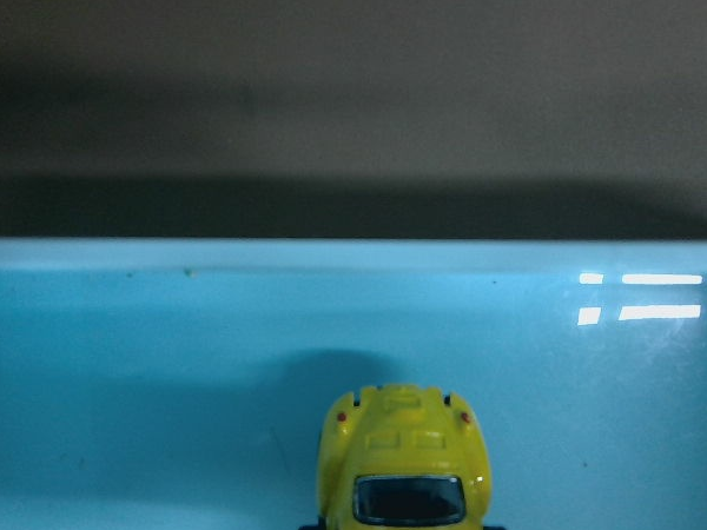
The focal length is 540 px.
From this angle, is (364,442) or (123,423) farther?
(123,423)

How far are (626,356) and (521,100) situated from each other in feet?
0.297

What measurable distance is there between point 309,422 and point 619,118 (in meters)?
0.142

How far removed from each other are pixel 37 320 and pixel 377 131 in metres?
0.128

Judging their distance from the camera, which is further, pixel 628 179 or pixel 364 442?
pixel 628 179

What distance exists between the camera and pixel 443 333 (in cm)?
17.9

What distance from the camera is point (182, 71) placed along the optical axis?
0.176 m

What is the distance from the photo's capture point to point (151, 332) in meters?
0.180

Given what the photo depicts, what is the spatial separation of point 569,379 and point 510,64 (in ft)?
0.345

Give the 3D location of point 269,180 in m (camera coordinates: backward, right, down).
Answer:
(-0.179, -0.028, -0.028)

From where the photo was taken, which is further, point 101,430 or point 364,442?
point 101,430

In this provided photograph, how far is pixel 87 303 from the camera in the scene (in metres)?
0.179

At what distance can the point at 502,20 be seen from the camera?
17.5 cm

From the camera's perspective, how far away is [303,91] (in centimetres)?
17.7

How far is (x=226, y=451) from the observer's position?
7.19 inches

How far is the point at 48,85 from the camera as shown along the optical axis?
6.96 inches

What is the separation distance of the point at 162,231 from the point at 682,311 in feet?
0.567

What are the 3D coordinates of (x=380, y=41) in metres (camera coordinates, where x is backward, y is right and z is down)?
(-0.176, 0.009, -0.072)

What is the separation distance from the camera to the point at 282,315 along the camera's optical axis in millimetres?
179

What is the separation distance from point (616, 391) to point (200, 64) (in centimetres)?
17.4

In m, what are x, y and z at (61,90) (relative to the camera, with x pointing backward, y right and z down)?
(-0.177, -0.095, -0.057)
